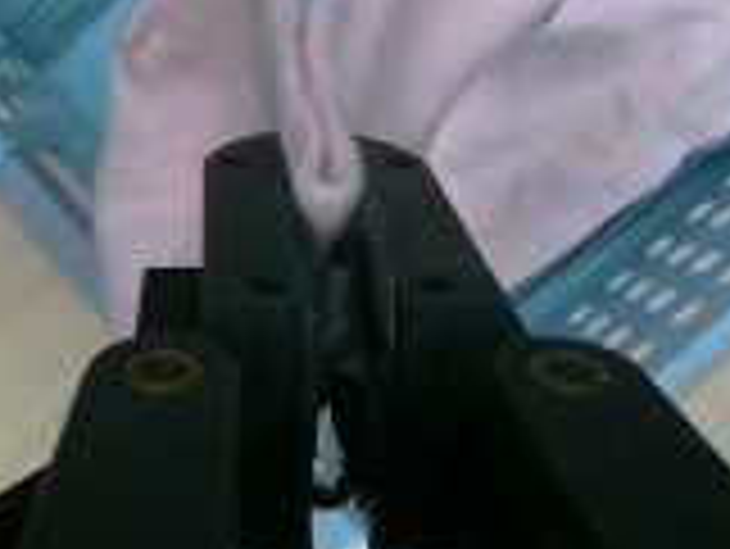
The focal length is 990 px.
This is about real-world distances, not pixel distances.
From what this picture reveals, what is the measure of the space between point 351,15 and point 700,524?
0.087 metres

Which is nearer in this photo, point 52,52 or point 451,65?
point 451,65

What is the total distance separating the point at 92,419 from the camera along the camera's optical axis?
2.66 inches

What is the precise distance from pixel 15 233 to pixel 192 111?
0.633 ft

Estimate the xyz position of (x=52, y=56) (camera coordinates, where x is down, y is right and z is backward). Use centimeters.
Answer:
(-7.0, -10.1, -30.4)

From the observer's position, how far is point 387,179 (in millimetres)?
108

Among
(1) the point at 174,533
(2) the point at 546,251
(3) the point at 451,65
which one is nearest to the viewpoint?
(1) the point at 174,533

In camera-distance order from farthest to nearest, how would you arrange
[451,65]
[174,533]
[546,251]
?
[546,251]
[451,65]
[174,533]

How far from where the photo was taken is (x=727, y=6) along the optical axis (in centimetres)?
26.2

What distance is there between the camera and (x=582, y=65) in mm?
270

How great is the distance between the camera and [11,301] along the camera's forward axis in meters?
0.317

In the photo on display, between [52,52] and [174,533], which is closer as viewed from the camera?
[174,533]

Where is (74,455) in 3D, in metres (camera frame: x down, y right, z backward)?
(0.012, -0.019, -0.064)

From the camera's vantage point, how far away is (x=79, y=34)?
0.996 ft

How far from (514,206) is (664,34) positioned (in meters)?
0.063

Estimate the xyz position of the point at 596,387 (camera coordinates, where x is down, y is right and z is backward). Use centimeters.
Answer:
(0.8, 1.7, -7.7)

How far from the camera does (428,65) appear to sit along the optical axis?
5.46 inches

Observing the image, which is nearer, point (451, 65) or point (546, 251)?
point (451, 65)

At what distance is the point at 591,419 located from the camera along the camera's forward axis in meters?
0.073

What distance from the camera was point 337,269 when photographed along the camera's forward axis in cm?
9.9

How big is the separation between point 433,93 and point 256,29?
2.7 cm
